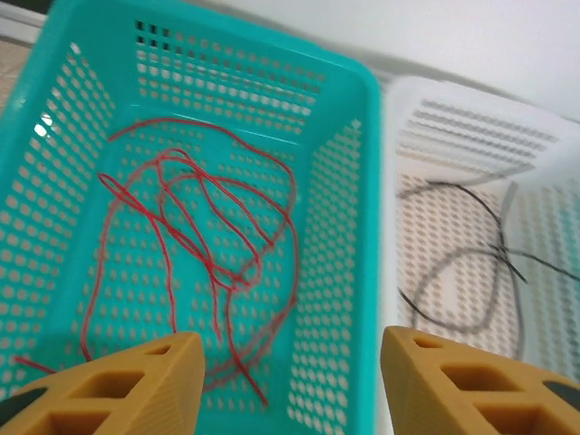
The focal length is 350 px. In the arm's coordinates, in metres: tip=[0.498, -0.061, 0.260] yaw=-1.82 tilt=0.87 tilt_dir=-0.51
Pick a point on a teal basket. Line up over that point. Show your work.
Teal basket: at (335, 181)
Where the gripper would land: (211, 349)
Error right in the picture ≈ 0.094 m
Error up in the picture ≈ 0.145 m
Picture right, in the arm's axes = (cos(yaw), sin(yaw)) = (cos(-1.82), sin(-1.82)) = (-0.247, -0.969)
Picture up, in the arm's axes = (-sin(yaw), cos(yaw)) = (0.969, -0.247)
Move = error right · picture right + error up · picture up = 0.094 · (-0.247, -0.969) + 0.145 · (0.969, -0.247) = (0.117, -0.127) m
Goal = tip + move = (0.498, -0.061) + (0.117, -0.127) = (0.615, -0.188) m
Length of the move = √(0.117² + (-0.127)²) = 0.173 m
Lined up to begin with (within 0.02 m)? 0.173 ≥ 0.02, so no
